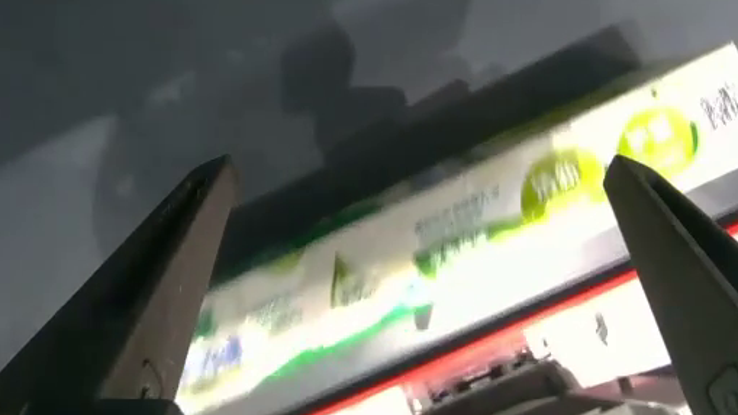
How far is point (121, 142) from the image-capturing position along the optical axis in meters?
0.197

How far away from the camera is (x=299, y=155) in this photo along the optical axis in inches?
7.81

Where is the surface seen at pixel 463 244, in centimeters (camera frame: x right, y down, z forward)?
(2.8, 1.1, 14.1)

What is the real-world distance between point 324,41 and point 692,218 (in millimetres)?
143

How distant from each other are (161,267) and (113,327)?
1.5 centimetres

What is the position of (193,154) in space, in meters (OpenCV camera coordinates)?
(-0.073, -0.022, 0.197)

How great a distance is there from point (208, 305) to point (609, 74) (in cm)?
17.9

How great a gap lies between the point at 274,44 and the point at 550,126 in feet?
0.362

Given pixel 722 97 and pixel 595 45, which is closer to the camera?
pixel 722 97

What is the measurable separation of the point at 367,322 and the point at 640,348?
0.143m

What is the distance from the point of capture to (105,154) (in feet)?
0.650

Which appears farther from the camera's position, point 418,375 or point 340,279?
point 418,375

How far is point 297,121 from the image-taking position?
0.195 m

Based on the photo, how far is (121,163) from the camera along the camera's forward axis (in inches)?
7.82

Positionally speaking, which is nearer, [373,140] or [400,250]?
[400,250]

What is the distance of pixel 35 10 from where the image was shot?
184mm

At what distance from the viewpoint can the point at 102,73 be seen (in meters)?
0.190

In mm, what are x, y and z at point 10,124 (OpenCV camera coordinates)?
(-146, -34, 194)

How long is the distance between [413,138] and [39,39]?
0.153m

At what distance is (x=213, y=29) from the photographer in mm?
187

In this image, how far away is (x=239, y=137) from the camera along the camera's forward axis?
19.7cm
